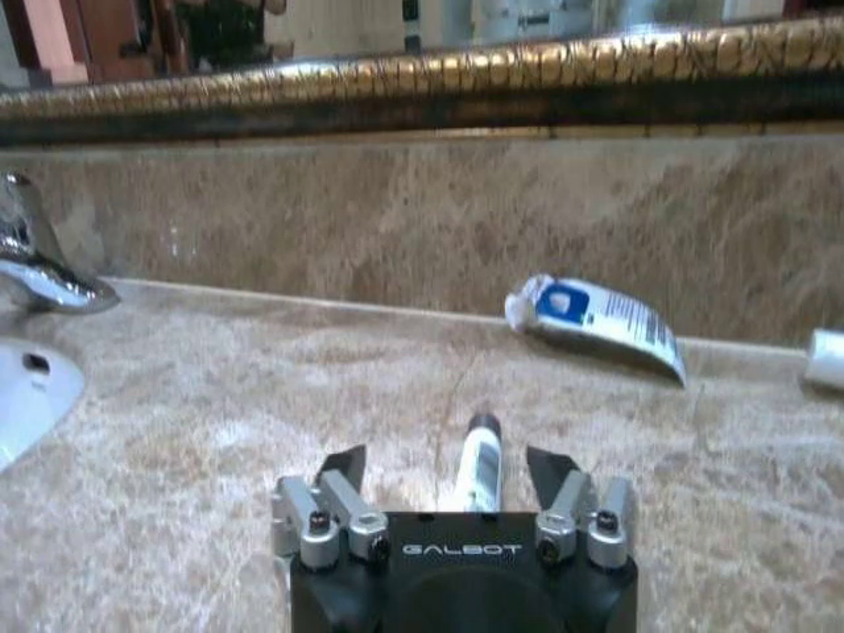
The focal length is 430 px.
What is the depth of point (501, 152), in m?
0.368
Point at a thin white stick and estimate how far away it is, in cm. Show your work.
Position in the image: (478, 464)
Edge pixels: (460, 462), (501, 462)
Size in pixels = 501 − 460 = 41 px
Actual size ≈ 2.2 cm
Depth = focal length × actual size ÷ size in pixels = 430 × 2.2 ÷ 41 = 23.1 cm
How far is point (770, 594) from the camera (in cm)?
18.5
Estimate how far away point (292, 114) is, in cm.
41.5
